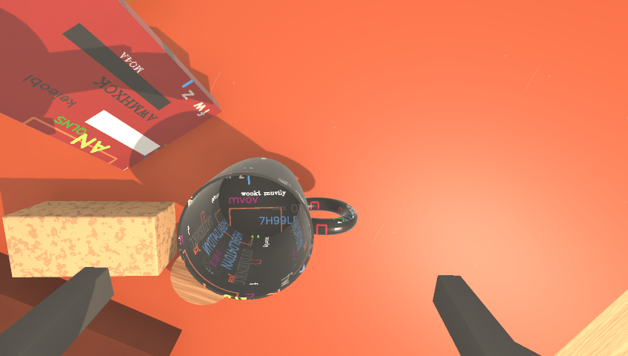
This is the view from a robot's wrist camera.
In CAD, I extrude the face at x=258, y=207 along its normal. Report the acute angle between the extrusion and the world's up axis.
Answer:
Approximately 0°
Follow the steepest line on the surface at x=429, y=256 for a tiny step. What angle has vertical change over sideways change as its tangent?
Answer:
Approximately 0°
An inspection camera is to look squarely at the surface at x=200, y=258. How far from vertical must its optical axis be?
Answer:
Approximately 90°
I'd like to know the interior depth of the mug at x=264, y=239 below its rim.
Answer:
Approximately 81 millimeters
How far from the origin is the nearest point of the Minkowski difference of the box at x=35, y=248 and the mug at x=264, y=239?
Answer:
Approximately 31 millimeters
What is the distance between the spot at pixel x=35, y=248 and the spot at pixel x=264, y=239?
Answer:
Approximately 150 millimeters
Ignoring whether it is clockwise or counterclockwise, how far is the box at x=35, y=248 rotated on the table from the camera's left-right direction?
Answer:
Approximately 2°
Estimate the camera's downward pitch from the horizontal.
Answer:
Approximately 78°
